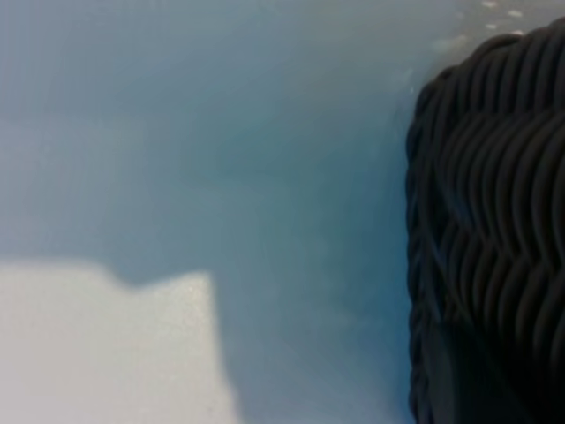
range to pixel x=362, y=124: 14.0 cm
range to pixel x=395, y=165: 14.5 cm
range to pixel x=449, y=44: 13.8 cm
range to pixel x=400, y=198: 14.7 cm
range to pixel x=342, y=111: 13.8 cm
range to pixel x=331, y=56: 13.3 cm
